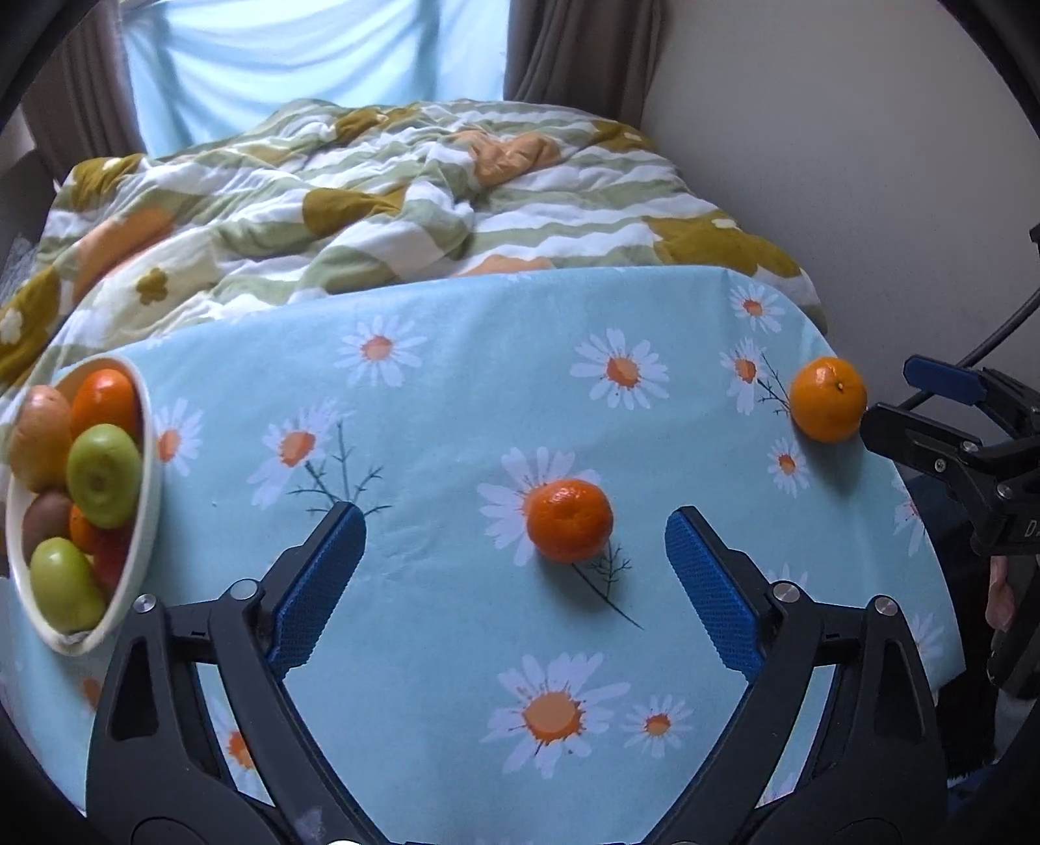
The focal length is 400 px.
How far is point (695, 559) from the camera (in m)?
0.091
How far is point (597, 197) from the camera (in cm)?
67.7
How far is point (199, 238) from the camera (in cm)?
46.4
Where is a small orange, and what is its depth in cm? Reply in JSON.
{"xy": [569, 511], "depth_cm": 15.6}
